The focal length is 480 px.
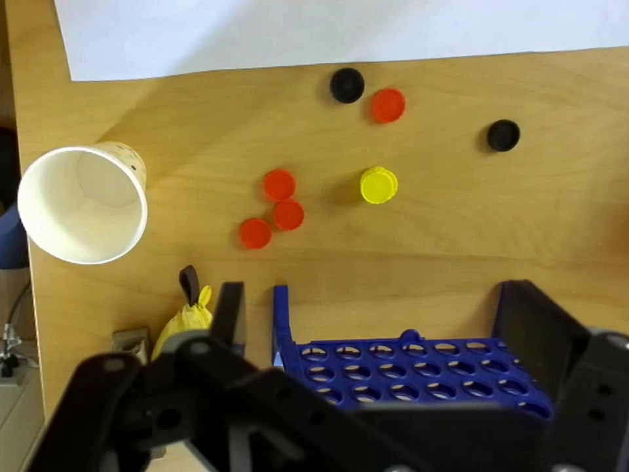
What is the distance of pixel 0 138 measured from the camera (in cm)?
108.4

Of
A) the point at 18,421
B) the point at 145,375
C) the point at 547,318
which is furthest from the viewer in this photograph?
the point at 18,421

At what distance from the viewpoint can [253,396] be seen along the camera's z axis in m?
0.090

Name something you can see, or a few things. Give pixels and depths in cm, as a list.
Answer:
- white paper cup [84, 205]: 43.0 cm
- black chip [348, 86]: 44.6 cm
- orange chip [254, 234]: 48.4 cm

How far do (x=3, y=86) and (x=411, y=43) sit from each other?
1052 millimetres

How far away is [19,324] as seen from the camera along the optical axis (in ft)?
4.129

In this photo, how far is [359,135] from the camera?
46.8cm

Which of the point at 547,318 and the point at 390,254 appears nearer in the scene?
the point at 547,318

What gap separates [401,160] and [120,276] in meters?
0.307

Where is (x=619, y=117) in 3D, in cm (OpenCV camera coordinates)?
(30.5, -11.9, 50.3)

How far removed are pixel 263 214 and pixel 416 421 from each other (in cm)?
39.8

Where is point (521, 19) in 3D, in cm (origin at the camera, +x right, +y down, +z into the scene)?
(18.8, -19.7, 45.3)

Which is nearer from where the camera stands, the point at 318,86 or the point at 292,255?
the point at 318,86

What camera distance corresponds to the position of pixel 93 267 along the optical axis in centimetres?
47.3

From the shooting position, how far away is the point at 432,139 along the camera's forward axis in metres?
0.482

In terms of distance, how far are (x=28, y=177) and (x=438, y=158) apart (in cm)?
36.6

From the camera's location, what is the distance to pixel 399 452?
0.075 m

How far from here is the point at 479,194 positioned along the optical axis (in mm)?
510
